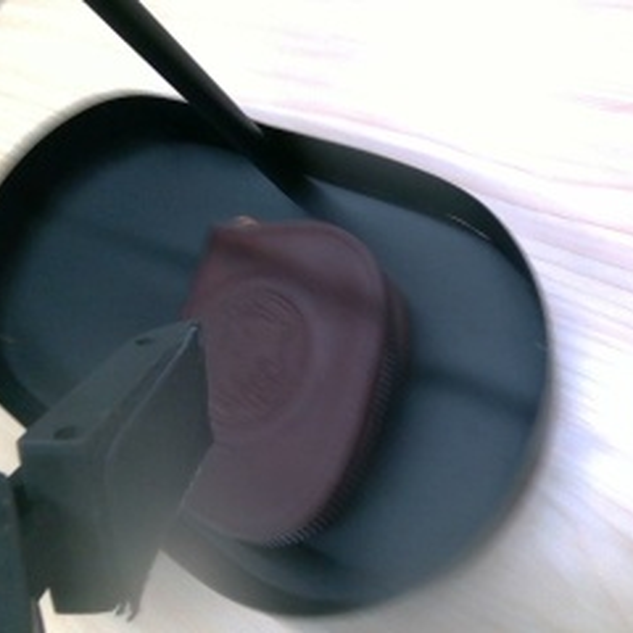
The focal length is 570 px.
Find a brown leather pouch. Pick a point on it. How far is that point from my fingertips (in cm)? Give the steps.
Where the fingertips would meet: pixel (421, 360), depth ≈ 11.2 cm
Brown leather pouch: pixel (296, 307), depth ≈ 20.0 cm
Ahead = object depth - fingertip depth = 20.0 - 11.2 = 8.8 cm
Right of the fingertips ≈ -3.6 cm
Down from the fingertips ≈ -1.2 cm
Distance = √(ahead² + right² + down²) = √(8.8² + (-3.6)² + (-1.2)²) = 9.6 cm
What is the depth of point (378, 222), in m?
0.231
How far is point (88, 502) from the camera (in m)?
0.063
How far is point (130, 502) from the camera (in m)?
0.069
